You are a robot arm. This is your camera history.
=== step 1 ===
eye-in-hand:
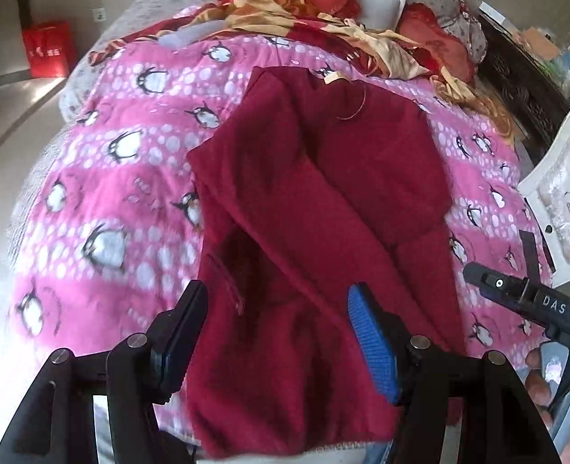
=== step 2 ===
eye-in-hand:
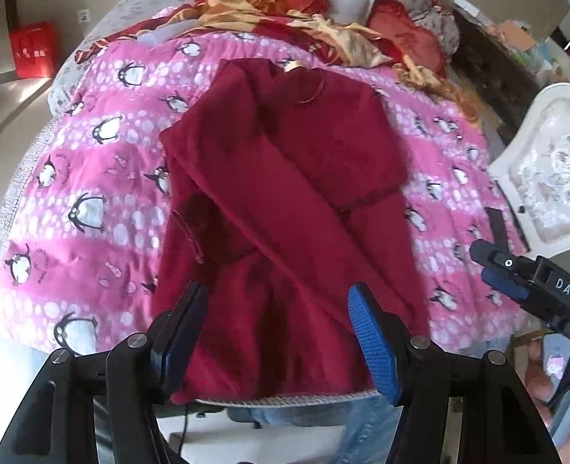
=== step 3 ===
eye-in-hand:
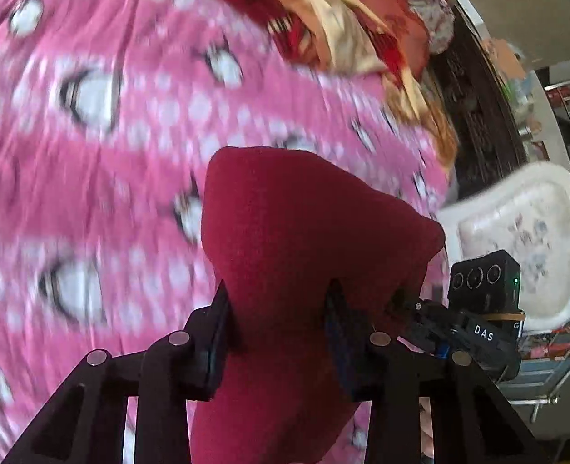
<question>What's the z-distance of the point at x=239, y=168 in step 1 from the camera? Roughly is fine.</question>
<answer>0.29 meters</answer>
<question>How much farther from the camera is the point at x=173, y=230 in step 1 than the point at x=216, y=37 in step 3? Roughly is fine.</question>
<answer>0.08 meters</answer>
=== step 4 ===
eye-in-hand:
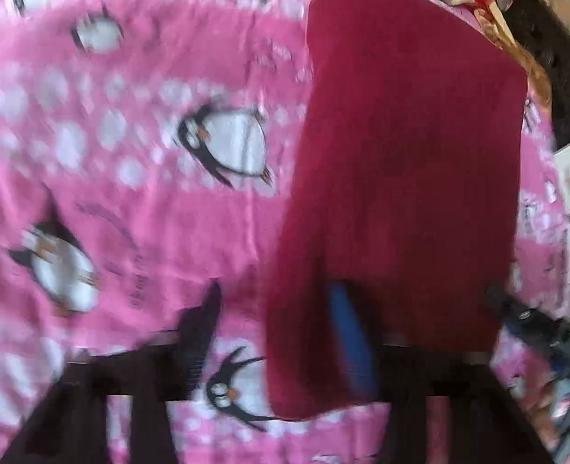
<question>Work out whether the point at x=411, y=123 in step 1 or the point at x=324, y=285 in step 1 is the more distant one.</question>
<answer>The point at x=411, y=123 in step 1</answer>
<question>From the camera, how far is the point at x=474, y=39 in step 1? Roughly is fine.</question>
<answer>0.81 meters</answer>
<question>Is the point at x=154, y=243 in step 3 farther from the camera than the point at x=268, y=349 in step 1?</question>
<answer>Nope</answer>
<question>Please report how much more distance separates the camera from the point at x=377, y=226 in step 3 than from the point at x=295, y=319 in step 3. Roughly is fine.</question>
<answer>0.04 meters</answer>
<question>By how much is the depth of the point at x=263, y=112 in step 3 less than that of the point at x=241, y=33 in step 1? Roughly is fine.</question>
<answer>0.16 meters</answer>
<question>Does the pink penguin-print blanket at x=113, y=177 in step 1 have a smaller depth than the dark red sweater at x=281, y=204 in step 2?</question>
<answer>Yep</answer>
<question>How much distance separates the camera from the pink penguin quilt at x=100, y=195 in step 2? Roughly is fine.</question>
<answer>0.27 meters</answer>
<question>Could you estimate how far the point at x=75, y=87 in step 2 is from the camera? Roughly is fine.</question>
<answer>0.38 meters</answer>
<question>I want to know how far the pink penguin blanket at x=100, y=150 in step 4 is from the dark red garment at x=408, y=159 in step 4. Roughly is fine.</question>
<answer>0.15 meters</answer>
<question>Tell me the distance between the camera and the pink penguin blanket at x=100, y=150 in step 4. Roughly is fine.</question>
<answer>0.11 meters</answer>
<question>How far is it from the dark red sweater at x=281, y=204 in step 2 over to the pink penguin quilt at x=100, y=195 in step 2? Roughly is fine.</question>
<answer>0.22 meters</answer>
